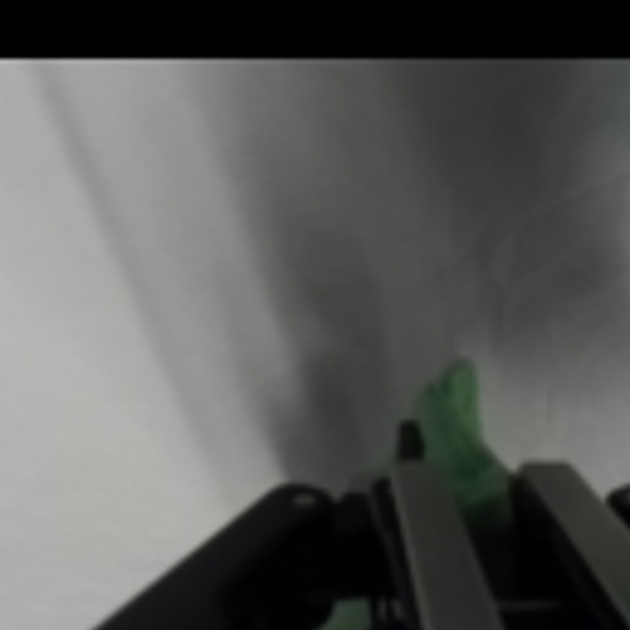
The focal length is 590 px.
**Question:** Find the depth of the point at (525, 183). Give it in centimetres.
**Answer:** About 19 cm

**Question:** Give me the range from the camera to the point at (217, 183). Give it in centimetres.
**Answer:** About 19 cm

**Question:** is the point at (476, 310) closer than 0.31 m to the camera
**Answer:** Yes

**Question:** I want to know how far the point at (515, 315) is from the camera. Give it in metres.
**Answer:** About 0.20 m

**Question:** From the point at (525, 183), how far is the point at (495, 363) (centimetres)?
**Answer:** About 6 cm

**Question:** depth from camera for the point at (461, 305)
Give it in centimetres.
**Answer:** About 20 cm

